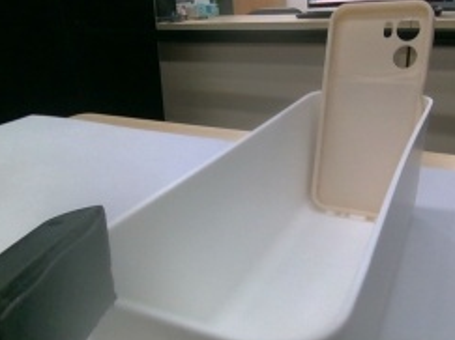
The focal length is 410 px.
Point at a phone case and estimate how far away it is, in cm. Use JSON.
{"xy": [371, 109], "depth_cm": 32.9}
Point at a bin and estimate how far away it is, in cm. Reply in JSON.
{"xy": [184, 213], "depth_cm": 19.6}
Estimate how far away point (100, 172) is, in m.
0.454
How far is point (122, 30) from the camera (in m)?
1.430
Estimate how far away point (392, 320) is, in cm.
24.2
